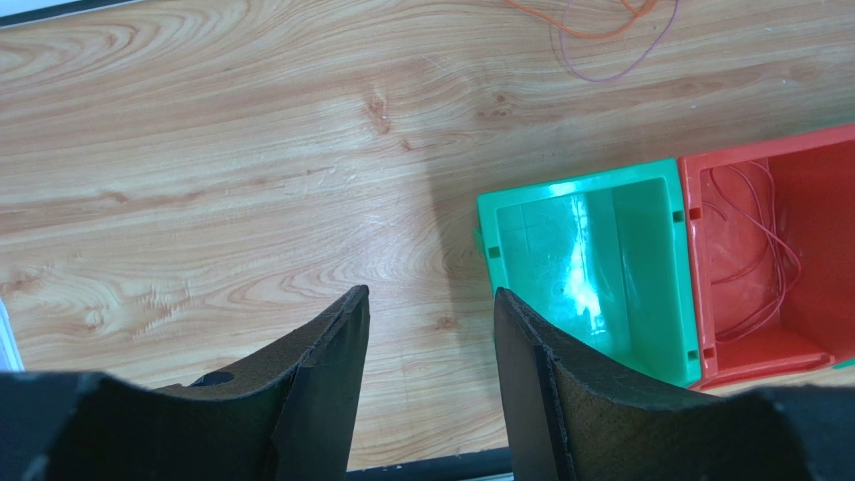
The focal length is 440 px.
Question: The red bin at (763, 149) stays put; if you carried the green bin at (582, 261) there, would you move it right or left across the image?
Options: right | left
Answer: right

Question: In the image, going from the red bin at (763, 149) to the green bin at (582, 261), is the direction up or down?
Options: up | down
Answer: down

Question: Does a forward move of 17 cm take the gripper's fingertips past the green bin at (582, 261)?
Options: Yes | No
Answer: Yes

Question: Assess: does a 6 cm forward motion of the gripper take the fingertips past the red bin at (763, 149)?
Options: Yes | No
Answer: No

